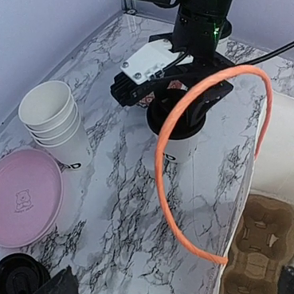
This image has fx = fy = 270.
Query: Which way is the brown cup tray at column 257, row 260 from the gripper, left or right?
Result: right
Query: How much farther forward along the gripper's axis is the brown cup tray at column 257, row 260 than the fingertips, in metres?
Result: 0.181
